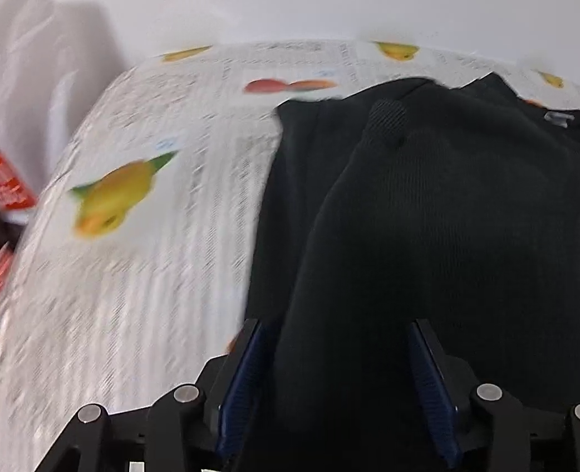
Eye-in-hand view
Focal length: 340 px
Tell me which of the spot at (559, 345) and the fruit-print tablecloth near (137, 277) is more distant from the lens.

The fruit-print tablecloth near (137, 277)

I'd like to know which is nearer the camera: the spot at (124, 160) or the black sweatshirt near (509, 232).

The black sweatshirt near (509, 232)

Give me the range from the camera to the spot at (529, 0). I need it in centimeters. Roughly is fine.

29 centimeters

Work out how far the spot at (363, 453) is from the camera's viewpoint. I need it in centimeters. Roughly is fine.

10 centimeters

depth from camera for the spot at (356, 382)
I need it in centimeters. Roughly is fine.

11 centimeters

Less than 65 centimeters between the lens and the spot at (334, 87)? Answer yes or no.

Yes

